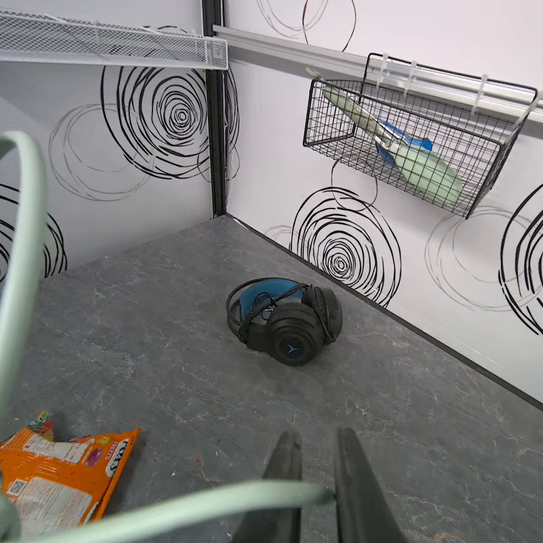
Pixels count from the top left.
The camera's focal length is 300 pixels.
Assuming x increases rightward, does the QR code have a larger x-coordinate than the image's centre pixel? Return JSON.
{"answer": "no"}
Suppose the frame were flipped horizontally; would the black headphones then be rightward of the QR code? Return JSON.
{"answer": "no"}
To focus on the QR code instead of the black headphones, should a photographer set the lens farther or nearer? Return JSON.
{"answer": "nearer"}
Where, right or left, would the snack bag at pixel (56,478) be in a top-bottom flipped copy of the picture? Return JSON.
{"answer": "left"}
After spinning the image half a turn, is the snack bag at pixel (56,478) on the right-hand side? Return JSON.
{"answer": "yes"}
